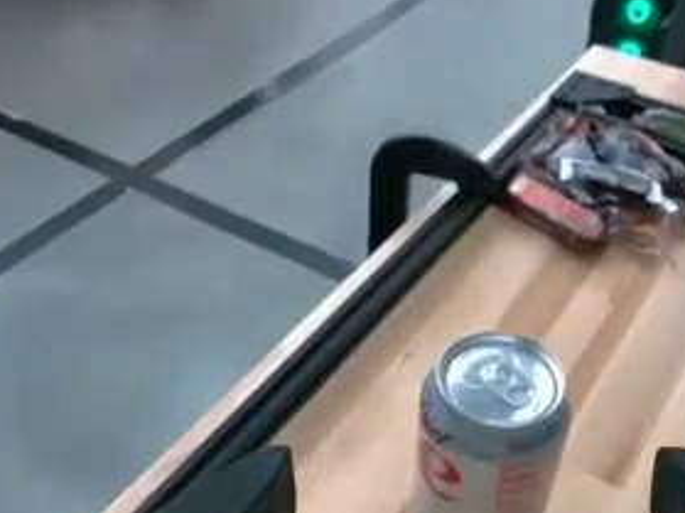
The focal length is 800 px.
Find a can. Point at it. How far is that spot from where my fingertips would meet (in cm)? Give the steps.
Where the fingertips would meet: pixel (484, 490), depth ≈ 11.0 cm
Can: pixel (494, 401), depth ≈ 32.6 cm
Ahead = object depth - fingertip depth = 32.6 - 11.0 = 21.6 cm
Right of the fingertips ≈ 2.4 cm
Down from the fingertips ≈ 0.2 cm
Distance = √(ahead² + right² + down²) = √(21.6² + 2.4² + 0.2²) = 21.7 cm
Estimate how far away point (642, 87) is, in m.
0.766
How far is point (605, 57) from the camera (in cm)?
81.9
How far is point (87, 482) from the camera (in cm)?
147.5
